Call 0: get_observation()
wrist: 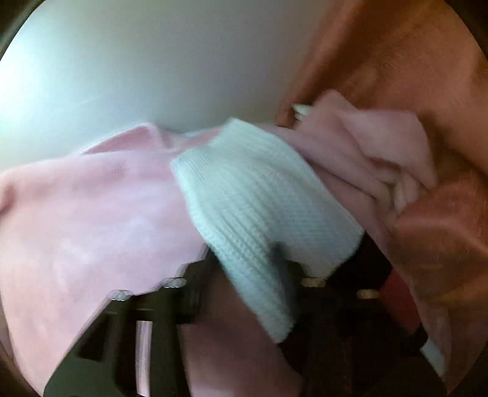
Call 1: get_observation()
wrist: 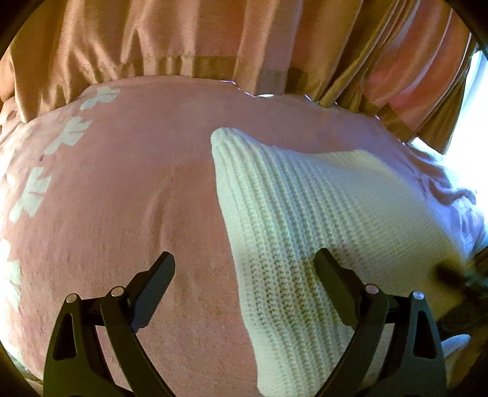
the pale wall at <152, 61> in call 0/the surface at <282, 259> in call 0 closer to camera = the surface at <282, 259> in call 0
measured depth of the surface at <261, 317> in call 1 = 4.2 in
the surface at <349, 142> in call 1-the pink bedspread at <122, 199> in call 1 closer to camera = the pink bedspread at <122, 199> in call 1
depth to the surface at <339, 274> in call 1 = 3.4 in
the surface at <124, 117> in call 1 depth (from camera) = 11.4 in
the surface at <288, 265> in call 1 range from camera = 4.6 in
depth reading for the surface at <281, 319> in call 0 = 3.3 in
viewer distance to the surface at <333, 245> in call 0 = 4.1 in
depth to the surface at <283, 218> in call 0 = 4.0 in
